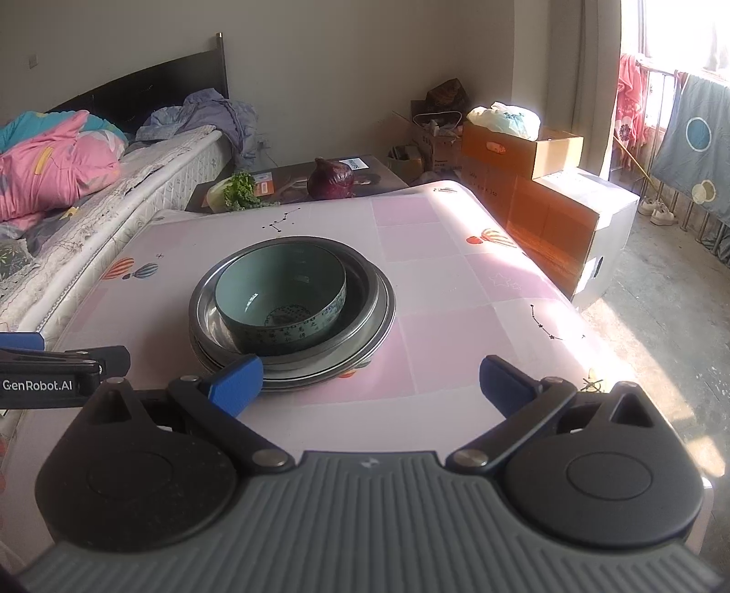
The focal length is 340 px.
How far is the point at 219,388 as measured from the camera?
0.302ft

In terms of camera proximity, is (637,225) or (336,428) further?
(637,225)

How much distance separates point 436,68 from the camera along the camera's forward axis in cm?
166.1

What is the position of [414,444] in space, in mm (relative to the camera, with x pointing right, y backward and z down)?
(33, -229, 121)

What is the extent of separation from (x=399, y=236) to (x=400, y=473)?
0.44 metres

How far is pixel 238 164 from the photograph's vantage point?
168.7cm

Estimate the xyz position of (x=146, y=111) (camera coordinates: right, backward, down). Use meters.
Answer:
(-1.272, -1.465, -0.963)

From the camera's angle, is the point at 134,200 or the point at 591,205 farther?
the point at 591,205

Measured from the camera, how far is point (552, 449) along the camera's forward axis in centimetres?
5.4

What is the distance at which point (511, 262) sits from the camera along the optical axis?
1.372 ft

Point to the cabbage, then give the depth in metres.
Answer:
(331, 180), 0.671 metres

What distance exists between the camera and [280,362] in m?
0.24

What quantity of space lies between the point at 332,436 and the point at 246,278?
0.545ft

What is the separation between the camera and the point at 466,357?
0.29 meters

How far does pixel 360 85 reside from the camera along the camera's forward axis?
1681 mm

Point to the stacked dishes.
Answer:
(292, 314)

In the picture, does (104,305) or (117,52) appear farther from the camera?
(117,52)

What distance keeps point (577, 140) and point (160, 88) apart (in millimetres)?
2047

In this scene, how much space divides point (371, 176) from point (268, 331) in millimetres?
683
